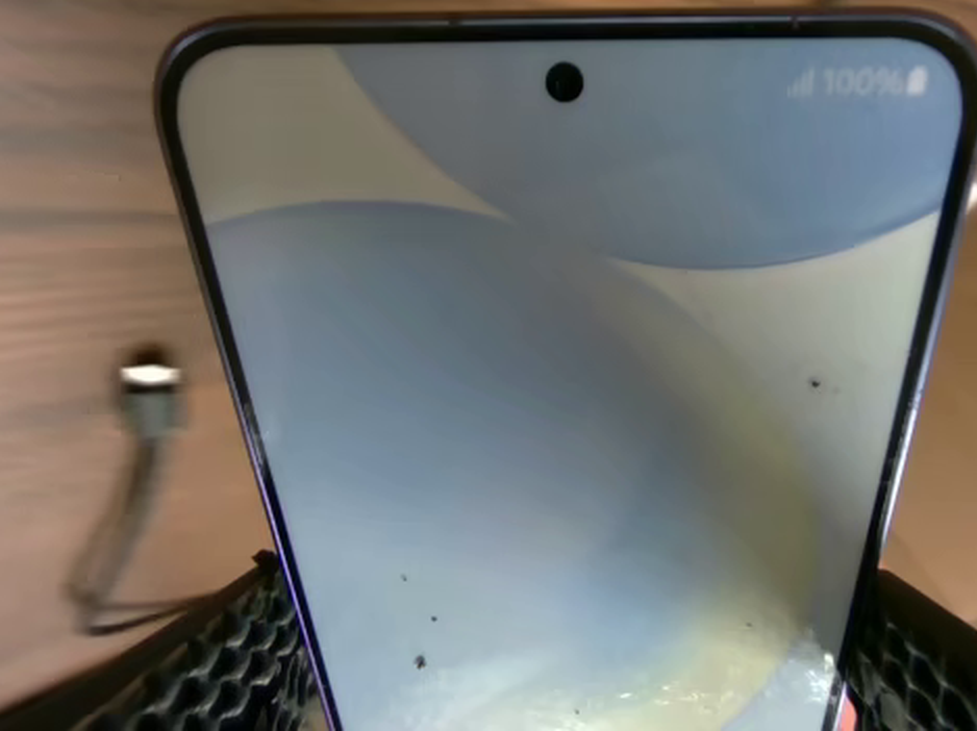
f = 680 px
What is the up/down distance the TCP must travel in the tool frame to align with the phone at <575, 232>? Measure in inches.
up: 2.1 in
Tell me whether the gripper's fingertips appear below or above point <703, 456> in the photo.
below
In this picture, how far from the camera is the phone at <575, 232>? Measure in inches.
2.5 in
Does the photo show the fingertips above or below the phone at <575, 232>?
below
